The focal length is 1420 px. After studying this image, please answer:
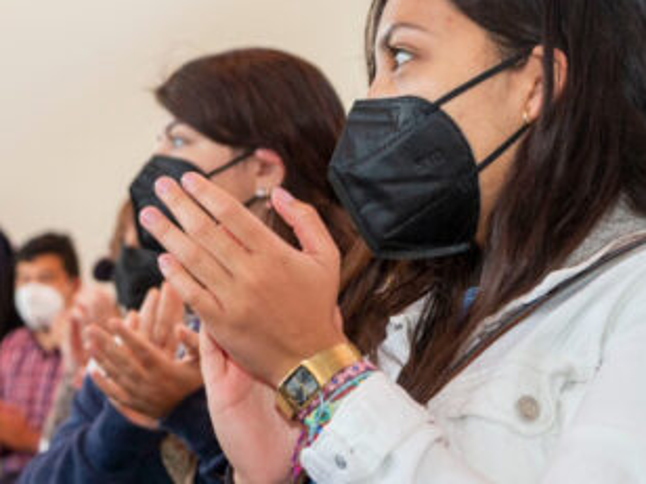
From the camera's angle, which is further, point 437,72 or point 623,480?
point 437,72

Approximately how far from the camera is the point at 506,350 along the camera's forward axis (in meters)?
1.22

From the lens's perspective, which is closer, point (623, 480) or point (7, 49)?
point (623, 480)

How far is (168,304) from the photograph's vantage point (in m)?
1.97

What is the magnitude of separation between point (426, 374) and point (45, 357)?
151 inches

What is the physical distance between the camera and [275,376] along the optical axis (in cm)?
114

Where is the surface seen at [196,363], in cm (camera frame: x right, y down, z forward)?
(-17, 17, 192)

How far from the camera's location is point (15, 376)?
4.93 meters

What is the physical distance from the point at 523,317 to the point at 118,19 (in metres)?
6.27

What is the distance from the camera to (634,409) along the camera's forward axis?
3.51 ft

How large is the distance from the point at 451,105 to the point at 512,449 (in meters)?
0.33

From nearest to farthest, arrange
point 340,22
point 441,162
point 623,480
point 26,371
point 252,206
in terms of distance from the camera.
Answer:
point 623,480 < point 441,162 < point 252,206 < point 26,371 < point 340,22

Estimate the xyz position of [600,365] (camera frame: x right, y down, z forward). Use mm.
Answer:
(224, 100, 1152)

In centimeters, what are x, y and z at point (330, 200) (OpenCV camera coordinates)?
(1, -7, 221)

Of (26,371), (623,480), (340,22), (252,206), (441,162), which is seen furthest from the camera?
(340,22)

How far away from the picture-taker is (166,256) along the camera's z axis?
45.4 inches

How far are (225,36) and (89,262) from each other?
56.8 inches

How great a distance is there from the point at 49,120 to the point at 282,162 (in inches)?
213

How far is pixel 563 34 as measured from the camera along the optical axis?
1.29 meters

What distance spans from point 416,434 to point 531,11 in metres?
0.44

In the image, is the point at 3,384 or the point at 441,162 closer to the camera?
the point at 441,162

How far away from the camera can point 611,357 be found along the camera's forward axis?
1.12 meters

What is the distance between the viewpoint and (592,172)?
128 centimetres
